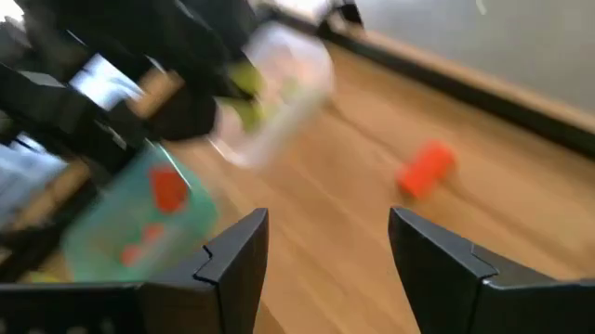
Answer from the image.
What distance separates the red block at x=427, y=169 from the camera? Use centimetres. 31.9 centimetres
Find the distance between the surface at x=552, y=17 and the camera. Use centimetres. 129.9 centimetres
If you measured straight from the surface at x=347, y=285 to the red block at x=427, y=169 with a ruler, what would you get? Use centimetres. 14.8 centimetres
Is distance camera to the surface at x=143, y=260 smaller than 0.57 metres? yes
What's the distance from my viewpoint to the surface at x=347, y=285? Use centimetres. 31.3 centimetres
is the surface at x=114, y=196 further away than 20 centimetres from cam yes
